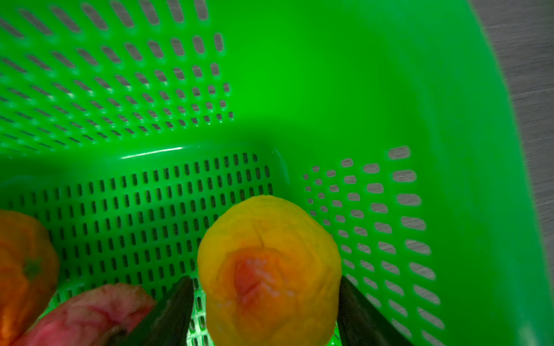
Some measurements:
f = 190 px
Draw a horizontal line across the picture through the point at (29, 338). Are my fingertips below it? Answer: No.
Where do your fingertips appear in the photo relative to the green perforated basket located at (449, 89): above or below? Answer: The fingertips appear below the green perforated basket located at (449, 89) in the photo.
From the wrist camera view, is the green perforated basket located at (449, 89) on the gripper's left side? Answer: no
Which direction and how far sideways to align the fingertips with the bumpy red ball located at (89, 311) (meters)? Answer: For the bumpy red ball located at (89, 311): 0.075 meters to the left.
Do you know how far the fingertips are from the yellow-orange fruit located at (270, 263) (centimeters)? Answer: It measures 3.0 centimeters.
